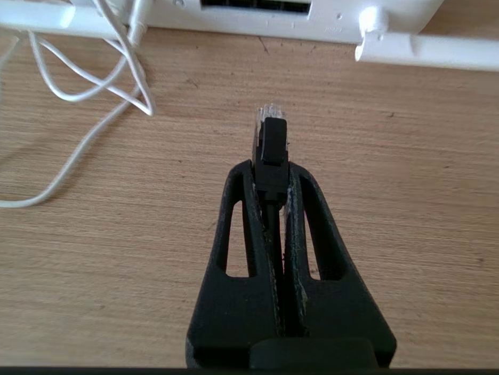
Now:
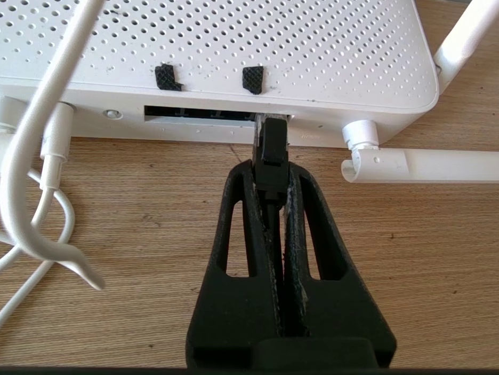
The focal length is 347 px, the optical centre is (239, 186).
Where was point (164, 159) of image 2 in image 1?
[208, 43]
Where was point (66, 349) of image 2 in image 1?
[125, 156]
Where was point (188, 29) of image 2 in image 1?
out of view
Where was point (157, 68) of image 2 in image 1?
out of view
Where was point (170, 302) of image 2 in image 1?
[196, 138]
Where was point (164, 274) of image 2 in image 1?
[195, 119]
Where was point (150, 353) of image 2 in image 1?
[178, 167]
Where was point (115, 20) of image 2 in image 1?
out of view
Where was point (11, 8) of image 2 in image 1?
out of view
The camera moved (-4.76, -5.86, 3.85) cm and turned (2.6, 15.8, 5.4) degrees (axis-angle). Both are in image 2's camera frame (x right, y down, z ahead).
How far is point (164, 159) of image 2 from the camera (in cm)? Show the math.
Match in image 1: (208, 43)
Lens distortion: small
Without the rotation = (208, 43) rotated by (-2.6, -15.8, -5.4) degrees = (94, 60)
Shift in y = 60 - 159 = -99 px
Pixels from centre = 60 - 186 = -126 px
Depth = (focal length × move down - pixels from centre × move ahead) / shift = (347 × (-5.86) - (-126) × 3.85) / (-99) = (-2033.42 - (-485.1)) / (-99) = -1548.32 / (-99) = 15.6 cm
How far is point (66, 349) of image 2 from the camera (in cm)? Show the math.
Match in image 1: (125, 156)
Lens distortion: small
Without the rotation = (125, 156) rotated by (-2.6, -15.8, -5.4) degrees = (4, 186)
Shift in y = 186 - 349 = -163 px
Pixels from centre = 186 - 186 = 0 px
Depth = (focal length × move down - pixels from centre × move ahead) / shift = (347 × (-5.86) - 0 × 3.85) / (-163) = (-2033.42 - 0) / (-163) = -2033.42 / (-163) = 12.5 cm
